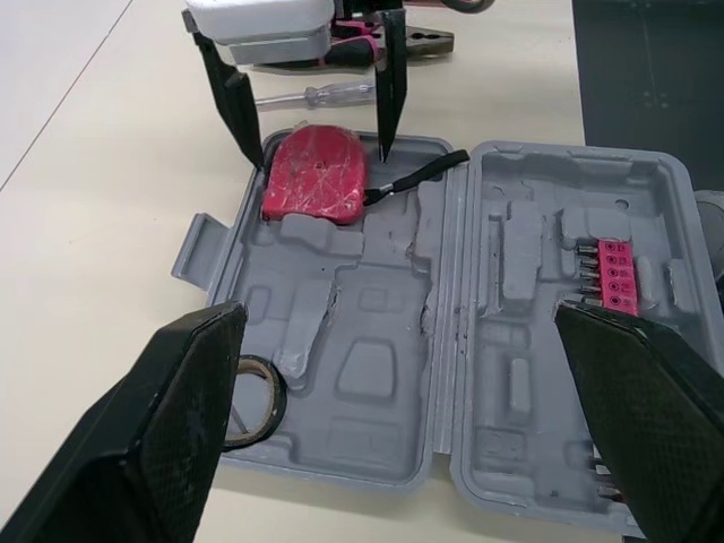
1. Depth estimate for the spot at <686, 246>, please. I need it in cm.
22.6cm
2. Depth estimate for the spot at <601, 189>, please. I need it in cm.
25.9cm
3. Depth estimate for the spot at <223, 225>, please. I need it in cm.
25.1cm
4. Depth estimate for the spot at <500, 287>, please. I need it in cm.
22.4cm
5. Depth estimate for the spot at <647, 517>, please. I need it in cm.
7.0cm
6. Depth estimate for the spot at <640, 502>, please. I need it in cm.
7.2cm
